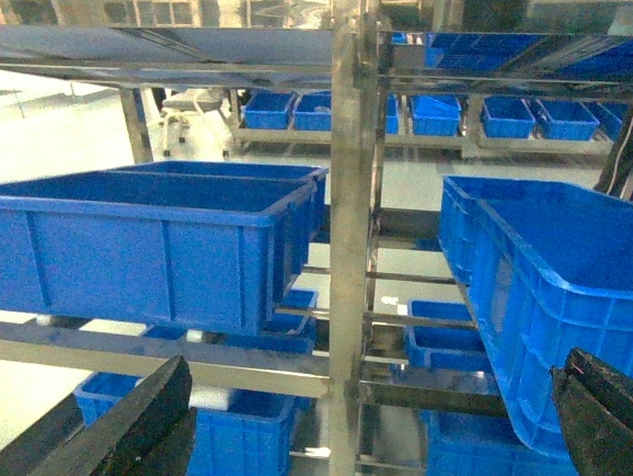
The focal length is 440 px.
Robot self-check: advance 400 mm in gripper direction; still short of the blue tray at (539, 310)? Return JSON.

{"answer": false}

